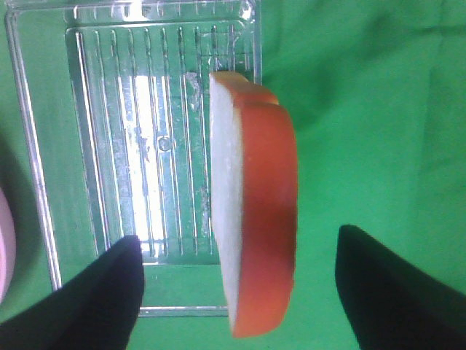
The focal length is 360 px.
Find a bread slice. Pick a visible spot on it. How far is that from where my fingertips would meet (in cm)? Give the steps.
Where the fingertips would meet: at (233, 256), depth ≈ 12.0 cm
Bread slice: at (253, 144), depth ≈ 12.3 cm
Ahead = object depth - fingertip depth = 12.3 - 12.0 = 0.3 cm
Right of the fingertips ≈ 0.6 cm
Down from the fingertips ≈ -3.7 cm
Distance = √(ahead² + right² + down²) = √(0.3² + 0.6² + (-3.7)²) = 3.8 cm
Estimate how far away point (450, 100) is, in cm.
24.2
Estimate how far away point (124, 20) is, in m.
0.240
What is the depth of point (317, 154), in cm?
25.4
